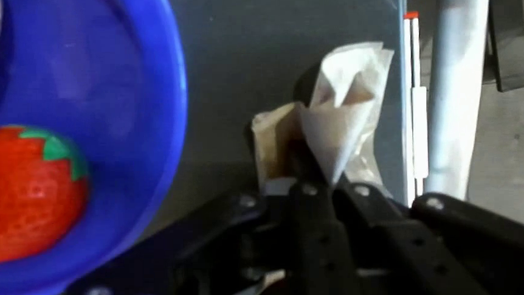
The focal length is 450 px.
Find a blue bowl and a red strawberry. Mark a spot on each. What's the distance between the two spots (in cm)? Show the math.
Blue bowl: pixel (174, 90), depth: about 12.4 cm
Red strawberry: pixel (15, 199), depth: about 13.1 cm
Gap across the image: about 5.7 cm
Depth gap = 13.1 - 12.4 = 0.7 cm
Distance = sqrt(gap across the image^2 + depth gap^2) = sqrt(5.7^2 + 0.7^2) = 5.7 cm
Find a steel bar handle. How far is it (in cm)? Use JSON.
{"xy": [460, 42], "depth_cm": 24.1}
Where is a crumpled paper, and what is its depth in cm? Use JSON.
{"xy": [347, 109], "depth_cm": 13.6}
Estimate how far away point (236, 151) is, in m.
0.172
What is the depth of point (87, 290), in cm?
8.7
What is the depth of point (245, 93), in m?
0.166
